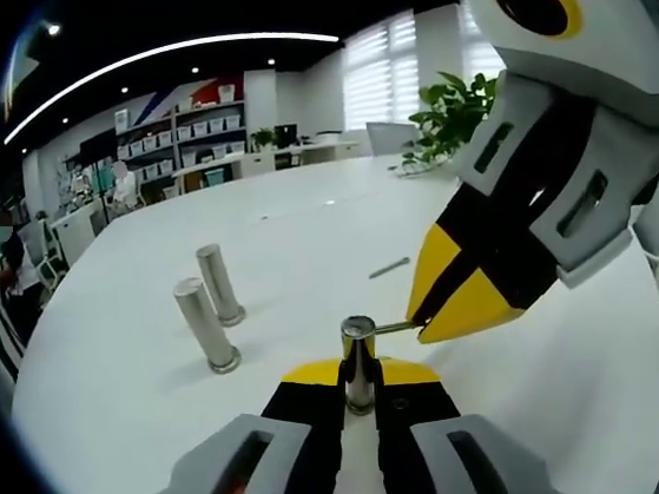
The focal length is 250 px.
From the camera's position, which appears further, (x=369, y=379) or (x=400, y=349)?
(x=400, y=349)

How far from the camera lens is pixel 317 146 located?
3174 millimetres

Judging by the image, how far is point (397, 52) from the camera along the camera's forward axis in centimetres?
259.8

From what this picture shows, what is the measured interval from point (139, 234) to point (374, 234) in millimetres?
526

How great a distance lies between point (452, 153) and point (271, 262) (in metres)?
0.721

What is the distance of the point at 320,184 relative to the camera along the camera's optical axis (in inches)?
26.10

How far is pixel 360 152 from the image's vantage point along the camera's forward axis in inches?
132.49

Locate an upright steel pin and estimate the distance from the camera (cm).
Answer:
(358, 351), 9.7 cm

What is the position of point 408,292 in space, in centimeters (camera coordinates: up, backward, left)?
(-4.0, -20.9, -6.9)

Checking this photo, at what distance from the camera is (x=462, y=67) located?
1.874m

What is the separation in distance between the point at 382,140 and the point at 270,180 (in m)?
0.793

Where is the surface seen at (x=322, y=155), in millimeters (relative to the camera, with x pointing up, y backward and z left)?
(1310, -3402, 118)

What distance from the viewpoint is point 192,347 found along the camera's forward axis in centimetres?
16.7

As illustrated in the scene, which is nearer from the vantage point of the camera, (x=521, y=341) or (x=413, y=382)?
(x=413, y=382)

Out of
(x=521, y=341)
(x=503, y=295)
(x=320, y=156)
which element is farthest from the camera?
(x=320, y=156)

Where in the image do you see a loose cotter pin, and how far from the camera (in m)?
[388, 268], 0.247 m

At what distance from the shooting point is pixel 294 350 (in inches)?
6.42

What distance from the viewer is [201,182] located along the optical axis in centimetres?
431.0

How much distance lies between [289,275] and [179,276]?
0.148 m
